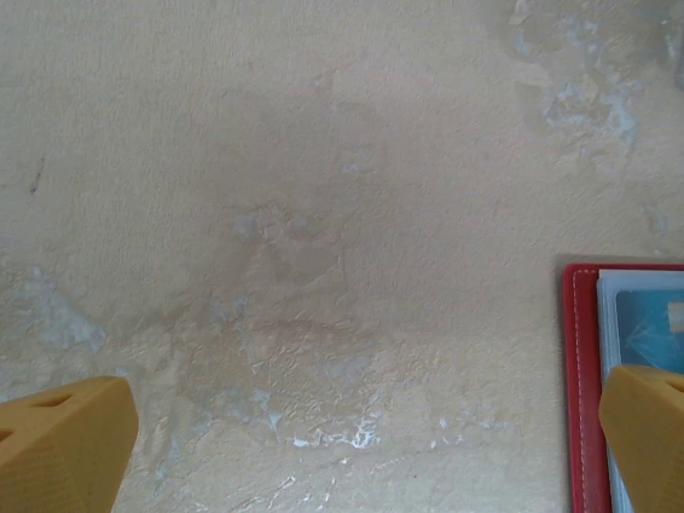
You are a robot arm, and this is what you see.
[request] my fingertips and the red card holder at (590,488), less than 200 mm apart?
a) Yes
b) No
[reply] a
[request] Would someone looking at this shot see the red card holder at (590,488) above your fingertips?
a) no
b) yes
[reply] a
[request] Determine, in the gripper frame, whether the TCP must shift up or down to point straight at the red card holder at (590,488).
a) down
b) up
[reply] a
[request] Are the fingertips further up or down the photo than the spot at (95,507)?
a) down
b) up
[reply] b
